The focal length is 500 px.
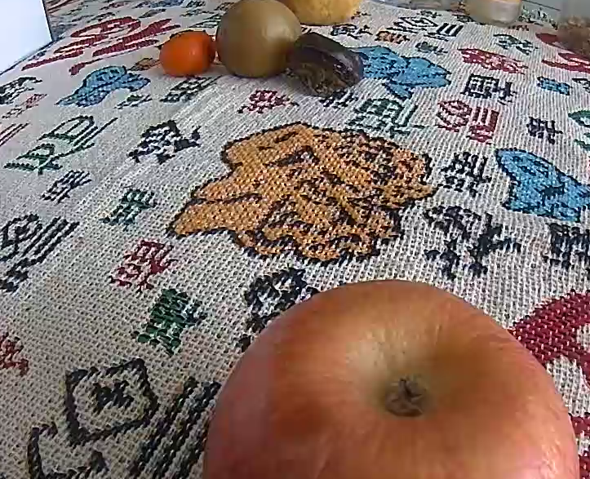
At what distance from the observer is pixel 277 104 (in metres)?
0.251

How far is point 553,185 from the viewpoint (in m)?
0.195

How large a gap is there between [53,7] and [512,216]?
0.613m

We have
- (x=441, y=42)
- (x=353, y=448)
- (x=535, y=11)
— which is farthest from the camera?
(x=535, y=11)

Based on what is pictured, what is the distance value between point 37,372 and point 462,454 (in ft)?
0.406

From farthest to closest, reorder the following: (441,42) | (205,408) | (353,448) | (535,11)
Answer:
(535,11) → (441,42) → (205,408) → (353,448)

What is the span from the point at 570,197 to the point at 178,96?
0.666ft

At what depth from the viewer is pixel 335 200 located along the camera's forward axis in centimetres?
18.6

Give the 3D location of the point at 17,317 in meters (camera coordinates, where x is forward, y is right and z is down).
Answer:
(0.151, -0.094, 0.022)

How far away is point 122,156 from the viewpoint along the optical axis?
0.220 metres

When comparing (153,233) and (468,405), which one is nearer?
(468,405)

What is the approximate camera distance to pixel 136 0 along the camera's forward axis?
1.600 feet

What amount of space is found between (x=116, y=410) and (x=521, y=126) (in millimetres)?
222

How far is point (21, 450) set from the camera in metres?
0.113

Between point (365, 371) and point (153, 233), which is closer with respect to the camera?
point (365, 371)

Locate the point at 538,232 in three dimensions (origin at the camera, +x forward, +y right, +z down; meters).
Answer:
(0.160, 0.083, -0.006)

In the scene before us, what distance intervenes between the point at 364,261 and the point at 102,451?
0.320 ft

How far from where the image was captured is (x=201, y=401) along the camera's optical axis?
0.124 m

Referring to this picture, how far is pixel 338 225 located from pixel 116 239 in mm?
80

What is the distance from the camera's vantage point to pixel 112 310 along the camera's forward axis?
14.9cm

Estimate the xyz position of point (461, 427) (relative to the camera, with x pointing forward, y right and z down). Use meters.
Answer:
(0.066, 0.024, 0.027)

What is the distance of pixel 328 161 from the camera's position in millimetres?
205
